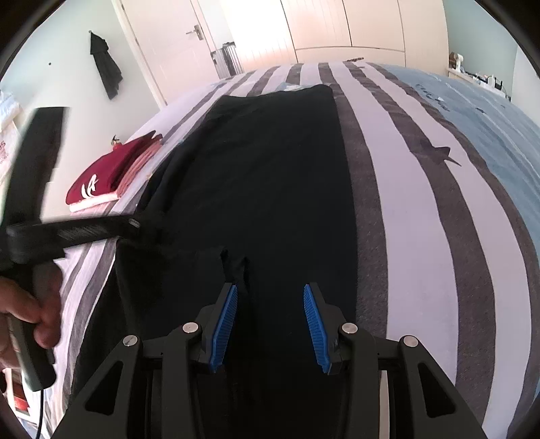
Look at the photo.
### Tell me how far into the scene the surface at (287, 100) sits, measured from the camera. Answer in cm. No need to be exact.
~34 cm.

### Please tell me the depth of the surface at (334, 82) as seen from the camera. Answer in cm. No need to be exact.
~40 cm.

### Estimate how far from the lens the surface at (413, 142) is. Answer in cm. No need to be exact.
~20 cm.

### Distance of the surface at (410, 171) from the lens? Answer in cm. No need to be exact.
~17 cm.

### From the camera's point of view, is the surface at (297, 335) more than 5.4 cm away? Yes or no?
Yes.

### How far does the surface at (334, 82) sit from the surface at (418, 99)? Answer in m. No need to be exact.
~0.21 m.

